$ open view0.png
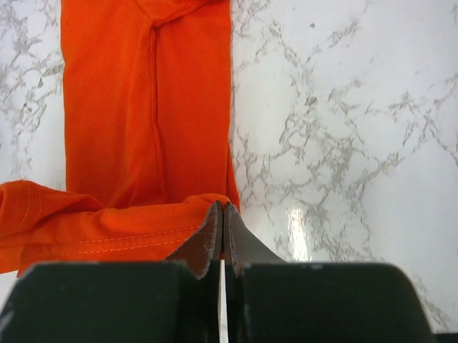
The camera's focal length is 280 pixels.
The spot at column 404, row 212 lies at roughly 262 mm from the camera.
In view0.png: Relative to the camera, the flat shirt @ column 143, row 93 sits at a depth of 283 mm.
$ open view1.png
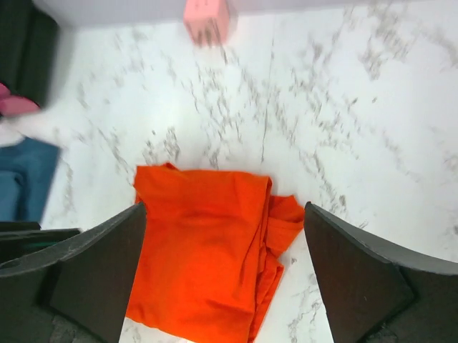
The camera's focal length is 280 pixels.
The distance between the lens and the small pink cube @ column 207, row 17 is 433 mm.
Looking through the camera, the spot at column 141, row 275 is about 372 mm away.
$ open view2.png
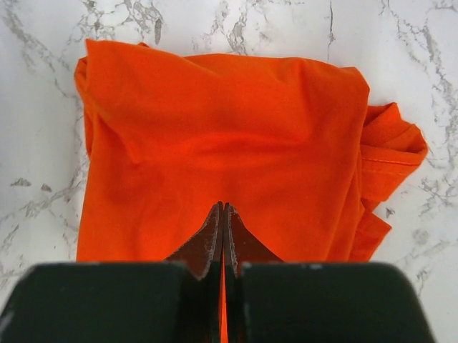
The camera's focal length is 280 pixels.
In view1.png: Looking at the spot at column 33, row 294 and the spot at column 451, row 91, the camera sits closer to the spot at column 33, row 294.
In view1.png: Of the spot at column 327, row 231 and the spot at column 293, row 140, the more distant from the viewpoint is the spot at column 293, row 140.
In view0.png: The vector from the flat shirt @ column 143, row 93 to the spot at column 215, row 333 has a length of 258 mm.
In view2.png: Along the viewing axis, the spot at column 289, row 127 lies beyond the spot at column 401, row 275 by 156 mm.
